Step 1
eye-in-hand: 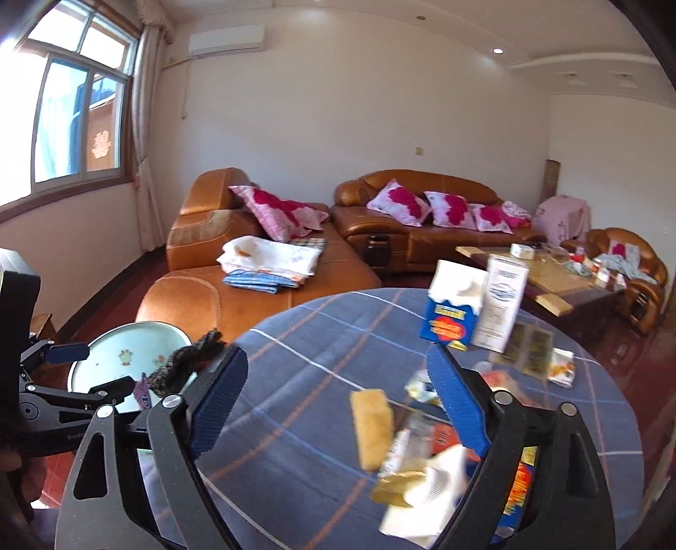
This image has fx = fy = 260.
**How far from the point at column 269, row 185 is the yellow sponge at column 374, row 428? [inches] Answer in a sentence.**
The vector from the yellow sponge at column 374, row 428 to the point at column 269, row 185 has a length of 102.8 in.

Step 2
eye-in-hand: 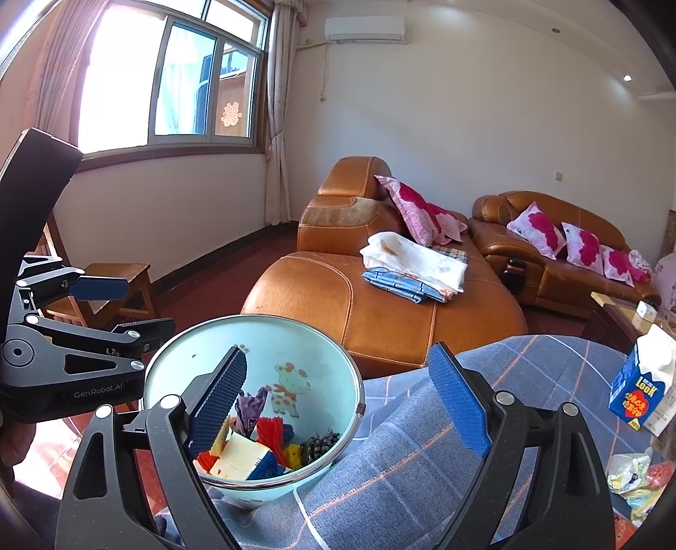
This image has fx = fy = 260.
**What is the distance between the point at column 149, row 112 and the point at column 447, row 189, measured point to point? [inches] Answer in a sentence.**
Taking depth into account, the point at column 149, row 112 and the point at column 447, row 189 are 99.5 in apart.

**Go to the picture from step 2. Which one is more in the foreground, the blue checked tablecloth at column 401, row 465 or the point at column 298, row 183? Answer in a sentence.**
The nearer to the camera, of the blue checked tablecloth at column 401, row 465 and the point at column 298, row 183, is the blue checked tablecloth at column 401, row 465.

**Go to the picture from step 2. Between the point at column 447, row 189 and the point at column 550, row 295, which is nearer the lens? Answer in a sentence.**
The point at column 550, row 295 and the point at column 447, row 189 differ in depth, and the closer of them is the point at column 550, row 295.

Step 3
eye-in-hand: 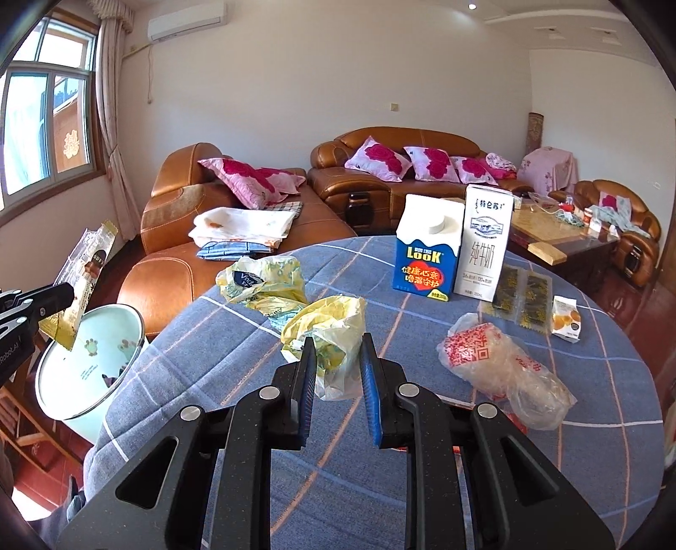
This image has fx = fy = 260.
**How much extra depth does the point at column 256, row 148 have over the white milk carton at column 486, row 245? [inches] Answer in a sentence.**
The distance from the camera to the point at column 256, row 148 exceeds that to the white milk carton at column 486, row 245 by 79.0 in.

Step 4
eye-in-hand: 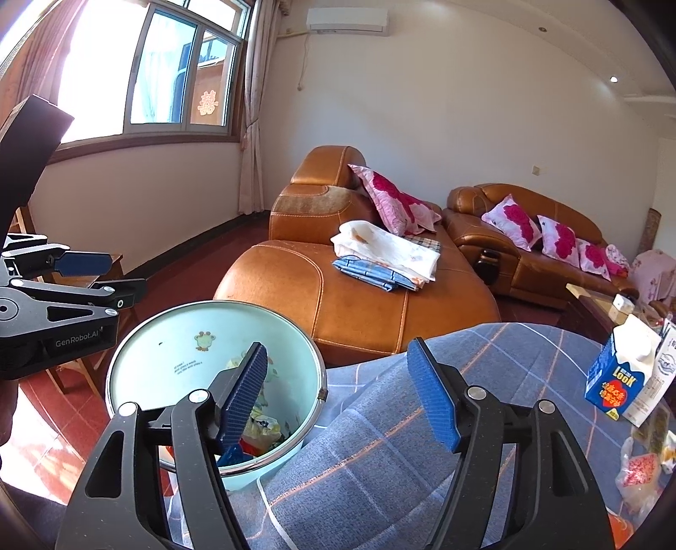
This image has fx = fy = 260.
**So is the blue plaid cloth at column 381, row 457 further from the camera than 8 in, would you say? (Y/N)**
N

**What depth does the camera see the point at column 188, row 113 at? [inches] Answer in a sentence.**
The camera sees the point at column 188, row 113 at a depth of 56.0 in.

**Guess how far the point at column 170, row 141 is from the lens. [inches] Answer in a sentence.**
The photo places the point at column 170, row 141 at a depth of 52.0 in.

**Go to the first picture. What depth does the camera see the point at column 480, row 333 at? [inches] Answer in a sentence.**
In camera coordinates, the point at column 480, row 333 has a depth of 12.9 in.

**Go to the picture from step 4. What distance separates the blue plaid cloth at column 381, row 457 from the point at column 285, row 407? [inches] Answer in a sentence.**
The Euclidean distance from the blue plaid cloth at column 381, row 457 to the point at column 285, row 407 measures 9.2 in.

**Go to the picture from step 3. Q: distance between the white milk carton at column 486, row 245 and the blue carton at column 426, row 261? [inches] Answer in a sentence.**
The white milk carton at column 486, row 245 and the blue carton at column 426, row 261 are 2.9 in apart.

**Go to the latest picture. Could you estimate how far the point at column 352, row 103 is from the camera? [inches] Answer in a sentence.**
The z-distance from the camera to the point at column 352, row 103 is 83.5 in.

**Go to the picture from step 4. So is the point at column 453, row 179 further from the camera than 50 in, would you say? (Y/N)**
Y

